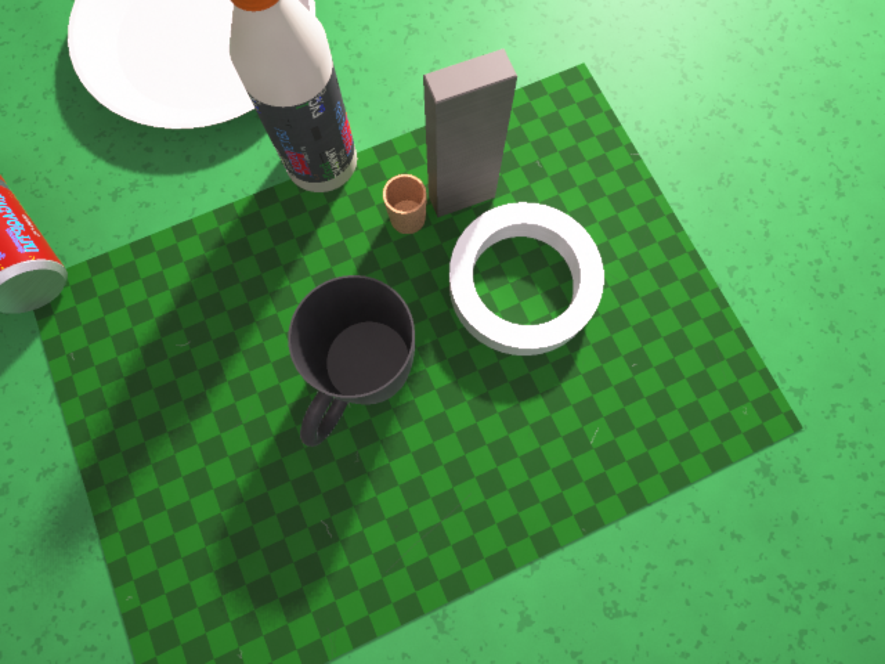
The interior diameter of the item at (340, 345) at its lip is 70 mm.
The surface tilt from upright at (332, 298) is 3 degrees.
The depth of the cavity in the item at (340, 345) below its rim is 77 mm.
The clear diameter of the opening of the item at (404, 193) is 27 mm.
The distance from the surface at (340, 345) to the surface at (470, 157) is 157 mm.
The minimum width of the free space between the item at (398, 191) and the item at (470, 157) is 6 mm.
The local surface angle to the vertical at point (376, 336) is 90 degrees.
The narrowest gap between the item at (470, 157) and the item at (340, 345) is 85 mm.
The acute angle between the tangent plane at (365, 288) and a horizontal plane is 87 degrees.
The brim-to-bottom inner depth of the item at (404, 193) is 33 mm.
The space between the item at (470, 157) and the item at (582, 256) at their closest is 18 mm.
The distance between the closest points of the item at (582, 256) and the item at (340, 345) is 39 mm.
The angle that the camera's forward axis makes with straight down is 14 degrees.
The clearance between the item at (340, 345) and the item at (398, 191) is 65 mm.
